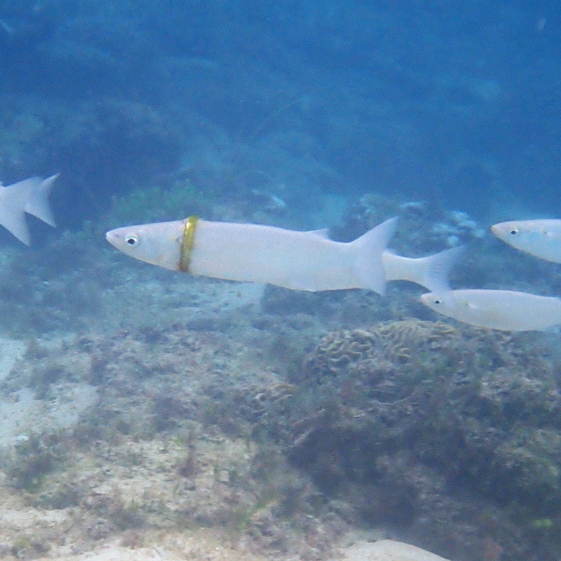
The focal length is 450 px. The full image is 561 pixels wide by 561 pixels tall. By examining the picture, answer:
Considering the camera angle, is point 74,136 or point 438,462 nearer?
point 438,462

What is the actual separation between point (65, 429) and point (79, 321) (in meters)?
5.15

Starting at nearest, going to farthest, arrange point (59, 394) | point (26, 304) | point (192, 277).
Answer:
point (59, 394) < point (26, 304) < point (192, 277)

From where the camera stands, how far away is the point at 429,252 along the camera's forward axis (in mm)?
13508

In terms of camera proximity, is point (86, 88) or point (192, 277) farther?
point (86, 88)

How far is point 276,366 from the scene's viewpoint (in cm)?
736

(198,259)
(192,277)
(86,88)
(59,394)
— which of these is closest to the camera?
(198,259)

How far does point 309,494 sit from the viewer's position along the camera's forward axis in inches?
176

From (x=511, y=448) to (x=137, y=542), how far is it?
11.0 feet

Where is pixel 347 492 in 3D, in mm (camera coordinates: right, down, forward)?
(675, 2147, 4586)

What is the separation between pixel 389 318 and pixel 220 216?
717 cm

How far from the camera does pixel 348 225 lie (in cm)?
1499

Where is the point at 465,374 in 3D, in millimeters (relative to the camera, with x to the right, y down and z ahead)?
(1947, 986, 4773)

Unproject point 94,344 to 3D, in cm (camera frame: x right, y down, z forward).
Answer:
(-347, 119, 845)

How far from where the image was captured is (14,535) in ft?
11.7

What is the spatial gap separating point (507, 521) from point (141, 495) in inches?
131

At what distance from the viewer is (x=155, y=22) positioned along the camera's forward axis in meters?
28.3

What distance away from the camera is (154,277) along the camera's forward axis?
39.7 feet

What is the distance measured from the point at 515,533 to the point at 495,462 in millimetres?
642

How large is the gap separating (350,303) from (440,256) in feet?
21.8

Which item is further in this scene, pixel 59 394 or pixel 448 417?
pixel 59 394

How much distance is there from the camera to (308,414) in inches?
195

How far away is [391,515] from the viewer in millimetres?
4500
